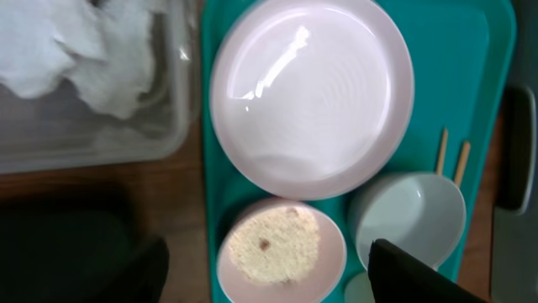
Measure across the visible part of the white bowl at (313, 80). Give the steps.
Physical size ≈ 18.8 cm
Edges: (210, 99), (413, 99)
Size in the image = 413 - 210 = 203 px
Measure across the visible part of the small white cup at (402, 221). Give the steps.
Physical size ≈ 12.0 cm
Edges: (349, 221), (465, 221)
Size in the image = 465 - 349 = 116 px
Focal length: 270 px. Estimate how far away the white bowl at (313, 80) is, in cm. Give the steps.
Depth = focal length × physical size / size in the image = 270 × 18.8 / 203 = 25.0 cm
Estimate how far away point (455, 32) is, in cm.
27.3
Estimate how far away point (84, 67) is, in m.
0.20
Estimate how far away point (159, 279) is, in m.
0.09
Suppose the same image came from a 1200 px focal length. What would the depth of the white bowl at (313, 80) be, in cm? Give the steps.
Depth = focal length × physical size / size in the image = 1200 × 18.8 / 203 = 111.1 cm
